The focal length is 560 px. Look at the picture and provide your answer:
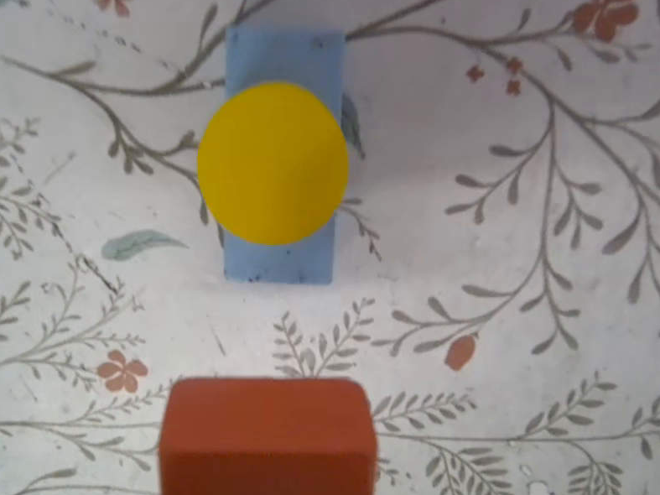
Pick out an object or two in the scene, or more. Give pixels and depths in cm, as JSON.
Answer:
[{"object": "flat light blue block", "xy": [283, 59], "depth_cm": 13.2}, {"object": "yellow cylinder", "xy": [272, 170], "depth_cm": 10.8}, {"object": "orange block", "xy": [265, 451], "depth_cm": 7.6}]

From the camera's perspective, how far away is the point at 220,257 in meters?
0.160

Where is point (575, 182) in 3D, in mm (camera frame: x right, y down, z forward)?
(65, -17, 161)

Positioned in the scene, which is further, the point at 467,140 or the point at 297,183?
the point at 467,140

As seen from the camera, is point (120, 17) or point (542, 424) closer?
point (120, 17)

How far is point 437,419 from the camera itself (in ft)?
0.589

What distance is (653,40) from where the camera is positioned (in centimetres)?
15.1

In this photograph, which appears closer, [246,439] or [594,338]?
[246,439]

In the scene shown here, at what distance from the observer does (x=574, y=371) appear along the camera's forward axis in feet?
0.582

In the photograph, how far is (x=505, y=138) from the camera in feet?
0.512

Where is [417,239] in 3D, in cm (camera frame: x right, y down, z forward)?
(2.3, -0.3, 16.3)

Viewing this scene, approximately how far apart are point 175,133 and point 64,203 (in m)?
0.038

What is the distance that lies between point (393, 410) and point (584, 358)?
0.057 meters

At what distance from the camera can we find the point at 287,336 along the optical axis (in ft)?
0.553

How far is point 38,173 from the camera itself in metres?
0.150

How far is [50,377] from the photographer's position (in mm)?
168

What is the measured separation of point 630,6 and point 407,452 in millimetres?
132

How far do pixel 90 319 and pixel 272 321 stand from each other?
0.180 ft
